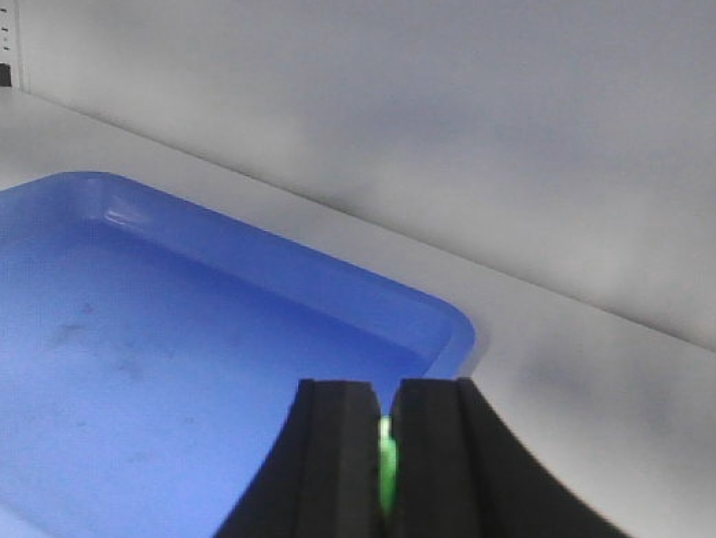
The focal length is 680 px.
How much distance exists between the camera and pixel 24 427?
33.0 cm

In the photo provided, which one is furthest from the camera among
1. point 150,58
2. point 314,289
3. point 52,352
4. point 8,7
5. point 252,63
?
point 8,7

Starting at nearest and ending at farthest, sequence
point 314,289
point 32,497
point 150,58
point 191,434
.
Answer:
1. point 32,497
2. point 191,434
3. point 314,289
4. point 150,58

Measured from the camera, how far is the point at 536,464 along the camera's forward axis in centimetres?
8.9

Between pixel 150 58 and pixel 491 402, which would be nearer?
pixel 491 402

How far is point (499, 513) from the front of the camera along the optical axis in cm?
7.8

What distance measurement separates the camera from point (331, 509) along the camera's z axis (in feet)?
0.277

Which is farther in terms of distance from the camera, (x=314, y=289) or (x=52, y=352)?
(x=314, y=289)

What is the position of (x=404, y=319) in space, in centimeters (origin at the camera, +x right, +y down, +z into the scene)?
(2.9, 3.2, 42.8)

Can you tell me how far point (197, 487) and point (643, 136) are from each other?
0.368m

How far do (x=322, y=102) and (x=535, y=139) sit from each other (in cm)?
18.7

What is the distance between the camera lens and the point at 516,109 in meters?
0.506

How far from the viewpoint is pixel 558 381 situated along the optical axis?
16.87 inches

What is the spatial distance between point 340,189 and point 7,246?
0.266 metres

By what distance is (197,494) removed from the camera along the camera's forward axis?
0.309m

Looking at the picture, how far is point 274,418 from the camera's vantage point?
357 millimetres

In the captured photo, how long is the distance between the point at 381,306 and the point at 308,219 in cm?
16.9

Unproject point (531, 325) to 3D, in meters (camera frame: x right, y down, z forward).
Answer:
(0.123, 0.040, 0.483)

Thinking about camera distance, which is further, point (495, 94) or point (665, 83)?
point (495, 94)

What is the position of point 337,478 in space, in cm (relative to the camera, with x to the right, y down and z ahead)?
(-0.3, 2.7, 9.0)

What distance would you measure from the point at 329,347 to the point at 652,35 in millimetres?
297

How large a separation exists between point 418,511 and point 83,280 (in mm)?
398

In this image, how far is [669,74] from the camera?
44.9 cm
